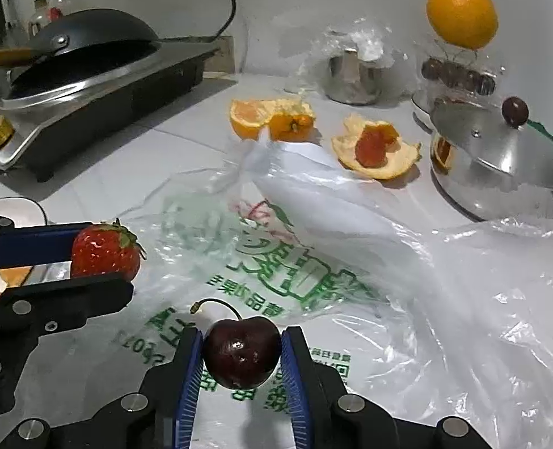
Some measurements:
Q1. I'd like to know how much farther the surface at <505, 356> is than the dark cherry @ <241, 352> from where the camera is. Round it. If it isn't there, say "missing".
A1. 2cm.

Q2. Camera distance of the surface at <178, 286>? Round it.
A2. 23cm.

